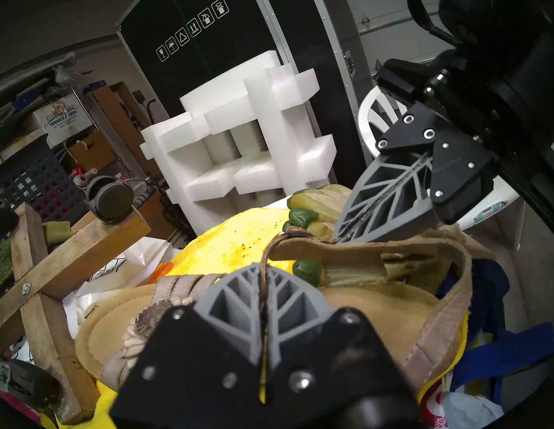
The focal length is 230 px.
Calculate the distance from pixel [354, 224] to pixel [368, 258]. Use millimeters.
20 millimeters.

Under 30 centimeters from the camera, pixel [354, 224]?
Yes.

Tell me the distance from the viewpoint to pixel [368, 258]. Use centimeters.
12.9 centimeters.

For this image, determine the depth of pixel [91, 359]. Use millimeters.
126 millimeters.

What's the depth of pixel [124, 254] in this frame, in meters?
0.321 meters.

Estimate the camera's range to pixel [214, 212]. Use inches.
46.5 inches.

